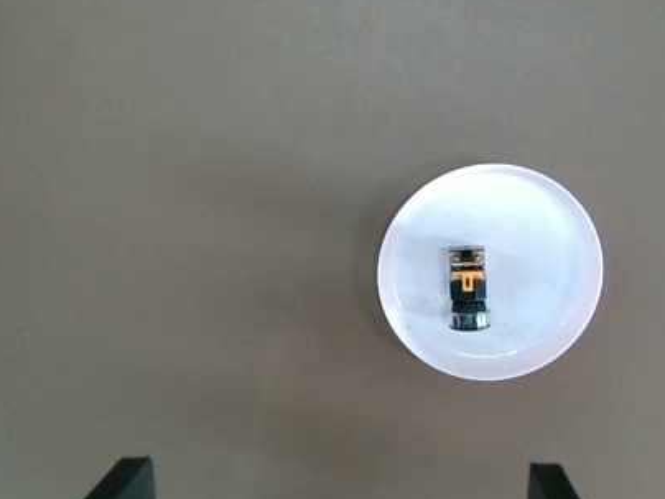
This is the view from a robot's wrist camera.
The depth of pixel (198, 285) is 56.5 centimeters.
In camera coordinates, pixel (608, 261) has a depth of 52.1 centimeters.
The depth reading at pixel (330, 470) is 59.5 centimeters.
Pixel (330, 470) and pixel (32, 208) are 35.0 centimeters apart.
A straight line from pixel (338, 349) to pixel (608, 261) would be 24.5 centimeters long.
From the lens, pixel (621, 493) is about 56.9 centimeters away.
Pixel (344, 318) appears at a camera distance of 55.8 centimeters.
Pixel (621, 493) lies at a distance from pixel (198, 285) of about 43.1 centimeters.
